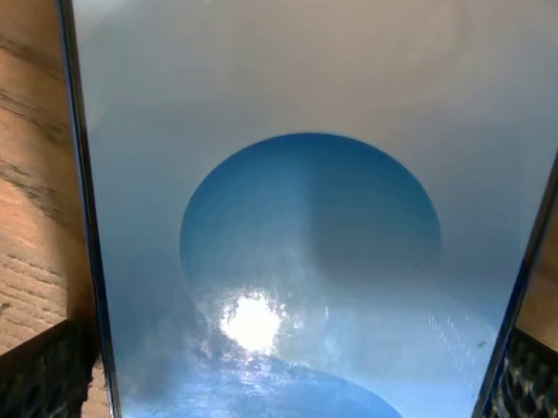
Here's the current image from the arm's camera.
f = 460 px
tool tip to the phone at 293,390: 9 mm
